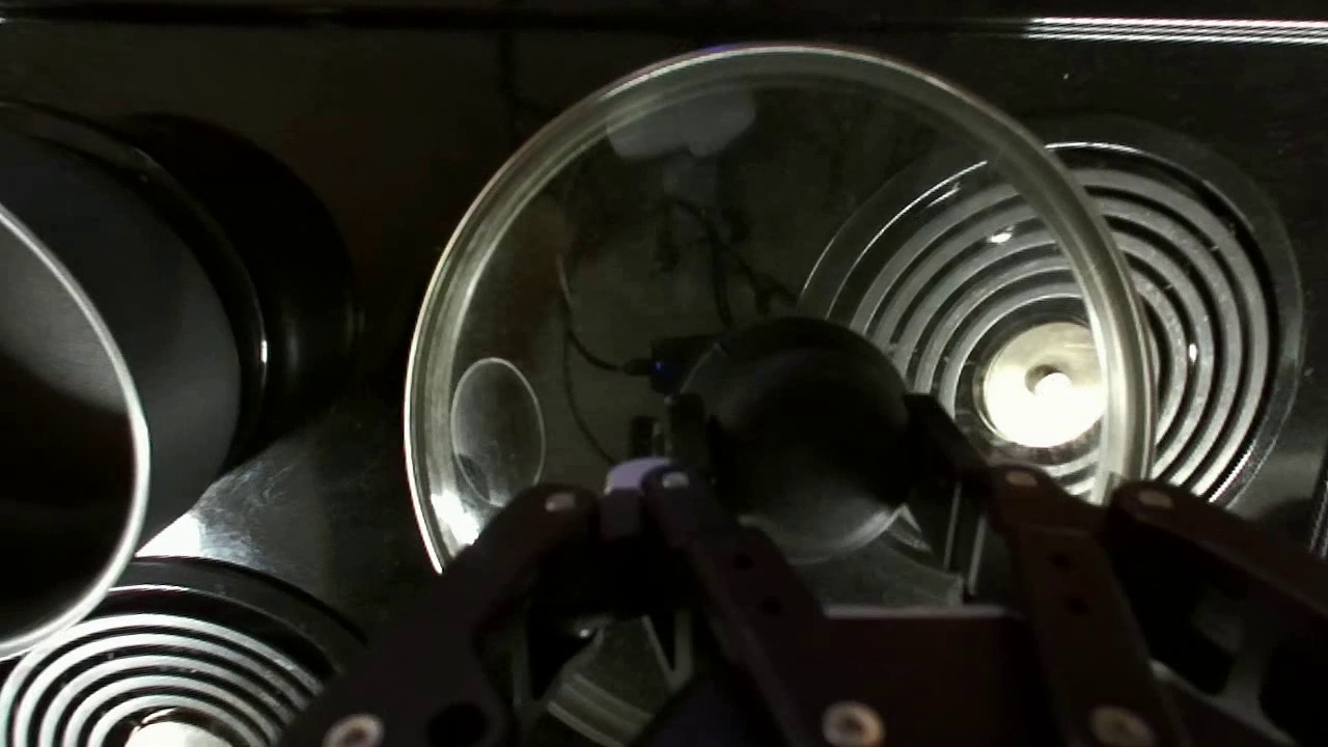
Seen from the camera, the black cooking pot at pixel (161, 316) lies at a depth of 0.27 m.
